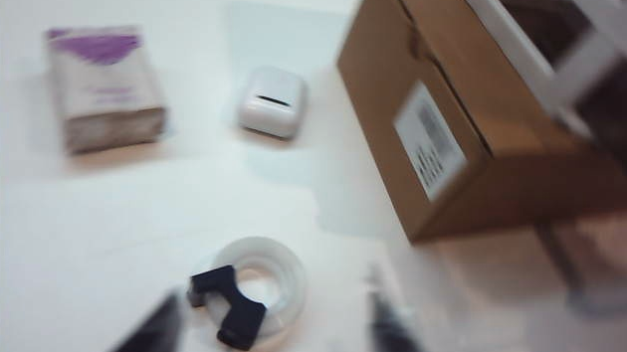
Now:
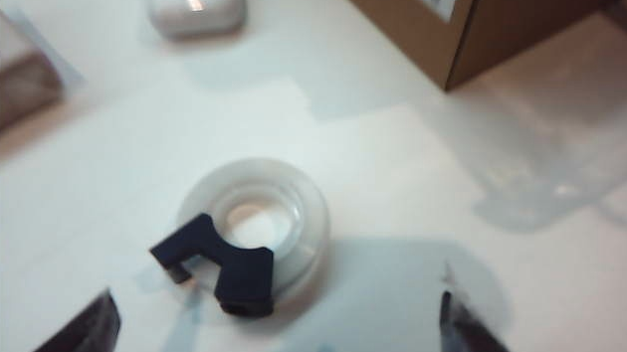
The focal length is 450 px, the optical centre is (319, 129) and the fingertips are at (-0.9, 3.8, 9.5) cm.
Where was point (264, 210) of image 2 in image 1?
[263, 277]
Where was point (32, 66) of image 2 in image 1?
[155, 115]
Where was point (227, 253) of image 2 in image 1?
[237, 298]
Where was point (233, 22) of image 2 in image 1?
[289, 134]
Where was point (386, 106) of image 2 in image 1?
[369, 238]
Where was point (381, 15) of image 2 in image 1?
[389, 173]
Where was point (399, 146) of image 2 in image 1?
[368, 269]
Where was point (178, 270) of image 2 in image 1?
[200, 298]
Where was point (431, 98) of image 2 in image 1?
[400, 244]
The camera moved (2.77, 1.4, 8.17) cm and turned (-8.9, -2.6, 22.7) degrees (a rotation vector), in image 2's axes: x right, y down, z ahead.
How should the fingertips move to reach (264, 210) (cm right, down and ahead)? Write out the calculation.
In image 1: (263, 277)
Lens distortion: small
With the camera's turn undone = (263, 277) rotated by (8.9, 2.6, -22.7) degrees = (330, 210)
Shift in x = 330 - 264 = 66 px
Pixels from centre = 330 - 319 = 11 px
Depth = (focal length · move right - pixels from centre · move ahead) / shift = (450 · 2.77 - 11 · 8.17) / 66 = (1246.5 - 89.87) / 66 = 1156.63 / 66 = 17.5 cm
Right of the camera = (x - centre x) · depth / focal length = (264 - 319) · 17.5 / 450 = -2.1 cm
Down from the camera = (y - centre y) · depth / focal length = (210 - 129) · 17.5 / 450 = 3.1 cm
From the fingertips = (right, down, depth) - fingertips = (-2.1, 3.1, 17.5) - (-0.9, 3.8, 9.5) = (-1.2, -0.7, 8.0) cm
Is that point where the fingertips would close? no
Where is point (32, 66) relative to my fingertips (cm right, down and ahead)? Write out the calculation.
In image 1: (155, 115)
Lens distortion: small
With the camera's turn undone = (155, 115) rotated by (8.9, 2.6, -22.7) degrees = (170, 107)
Shift in x = 170 - 32 = 138 px
Pixels from centre = 170 - 319 = -149 px
Depth = (focal length · move right - pixels from centre · move ahead) / shift = (450 · 2.77 - (-149) · 8.17) / 138 = (1246.5 - (-1217.33)) / 138 = 2463.83 / 138 = 17.9 cm
Right of the camera = (x - centre x) · depth / focal length = (32 - 319) · 17.9 / 450 = -11.4 cm
Down from the camera = (y - centre y) · depth / focal length = (66 - 129) · 17.9 / 450 = -2.5 cm
From the fingertips = (right, down, depth) - fingertips = (-11.4, -2.5, 17.9) - (-0.9, 3.8, 9.5) = (-10.5, -6.3, 8.4) cm
Is that point where the fingertips would close? no
